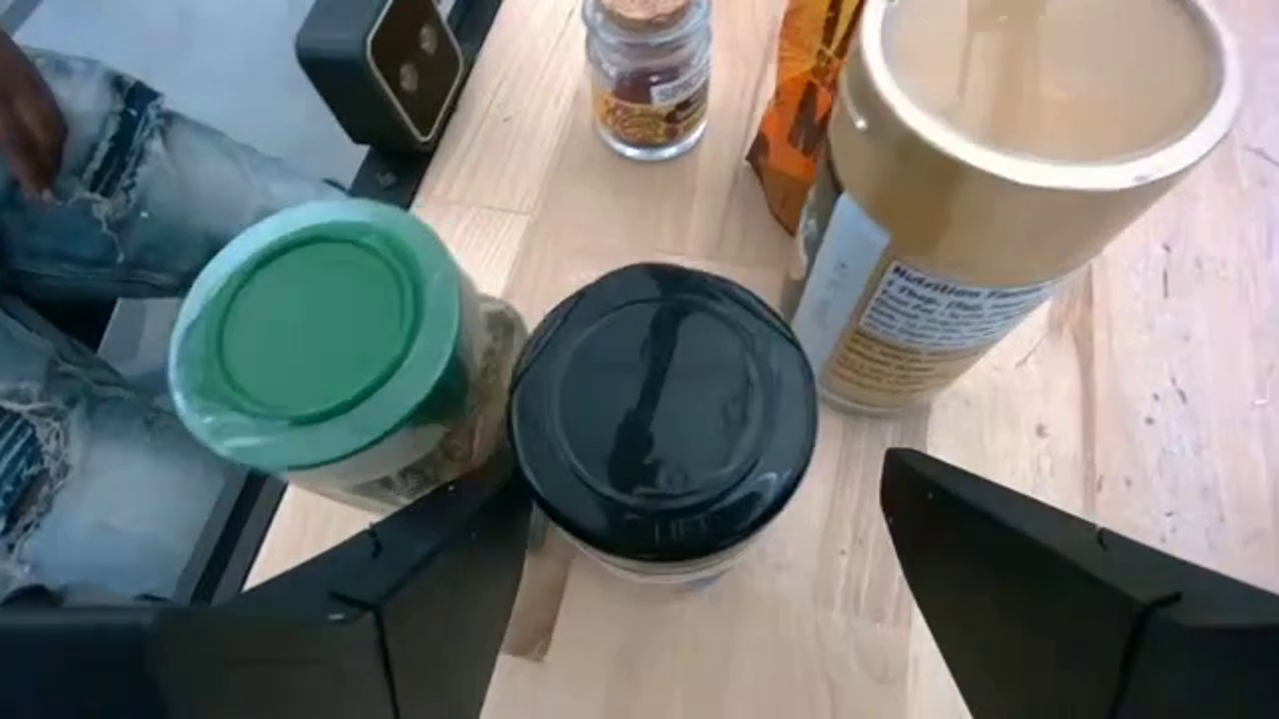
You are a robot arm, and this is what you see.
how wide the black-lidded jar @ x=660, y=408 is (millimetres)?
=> 43 millimetres.
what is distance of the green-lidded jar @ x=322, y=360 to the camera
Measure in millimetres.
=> 94 millimetres.
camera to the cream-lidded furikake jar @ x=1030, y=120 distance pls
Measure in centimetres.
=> 10.1 centimetres.
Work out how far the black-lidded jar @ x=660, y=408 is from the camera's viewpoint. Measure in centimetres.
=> 8.9 centimetres.
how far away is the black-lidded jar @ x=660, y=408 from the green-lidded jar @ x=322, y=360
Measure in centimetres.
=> 5.0 centimetres.
